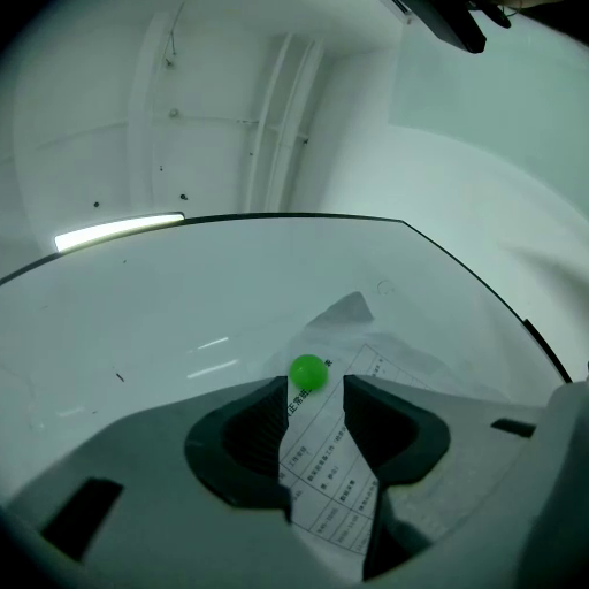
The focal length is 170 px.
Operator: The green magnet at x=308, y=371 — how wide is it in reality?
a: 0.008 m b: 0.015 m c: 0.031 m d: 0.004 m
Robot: c
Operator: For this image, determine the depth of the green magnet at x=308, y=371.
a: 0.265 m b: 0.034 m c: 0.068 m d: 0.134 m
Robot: d
